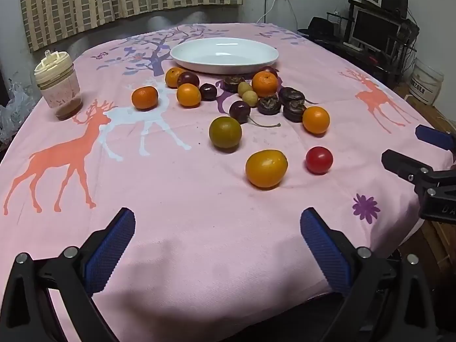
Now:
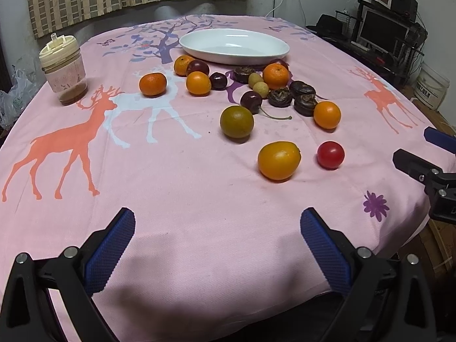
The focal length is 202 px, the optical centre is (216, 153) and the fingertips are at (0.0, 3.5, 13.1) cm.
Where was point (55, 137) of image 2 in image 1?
[53, 152]
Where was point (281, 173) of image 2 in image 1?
[268, 180]
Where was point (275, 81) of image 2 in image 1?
[264, 89]
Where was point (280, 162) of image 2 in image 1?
[267, 170]
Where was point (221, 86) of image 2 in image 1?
[211, 97]
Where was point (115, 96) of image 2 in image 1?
[109, 111]
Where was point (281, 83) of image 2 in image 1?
[270, 90]
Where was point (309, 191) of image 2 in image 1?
[297, 196]
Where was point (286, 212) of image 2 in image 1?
[275, 219]
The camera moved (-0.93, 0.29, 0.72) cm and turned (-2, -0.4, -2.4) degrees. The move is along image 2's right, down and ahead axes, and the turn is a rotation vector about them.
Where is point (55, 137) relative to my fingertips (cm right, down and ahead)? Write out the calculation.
Match in image 1: (53, 152)
Lens distortion: too large to triangulate
Depth by eye ≈ 23.1 cm
Right of the camera ≈ -24.2 cm
Down from the camera ≈ -2.5 cm
Offset = (right, down, depth) - fingertips = (-24.2, -2.5, 23.1) - (0.0, 3.5, 13.1) = (-24.2, -6.0, 10.0) cm
Between the fingers? no
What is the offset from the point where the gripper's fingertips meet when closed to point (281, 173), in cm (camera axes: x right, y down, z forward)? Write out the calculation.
Match in image 1: (268, 180)
Lens distortion: small
With the camera's turn undone = (268, 180) rotated by (2, 0.4, 2.4) degrees = (268, 175)
Parallax in x = 268 - 281 = -13 px
Pixels from centre = 268 - 216 = 52 px
Depth = (focal length · move right - pixels from centre · move ahead) / parallax = (202 · (-0.93) - 52 · 0.72) / (-13) = (-187.86 - 37.44) / (-13) = -225.3 / (-13) = 17.3 cm
Right of the camera = (x - centre x) · depth / focal length = (281 - 216) · 17.3 / 202 = 5.6 cm
Down from the camera = (y - centre y) · depth / focal length = (173 - 153) · 17.3 / 202 = 1.7 cm
Offset = (right, down, depth) - fingertips = (5.6, 1.7, 17.3) - (0.0, 3.5, 13.1) = (5.6, -1.8, 4.2) cm
Between the fingers? no
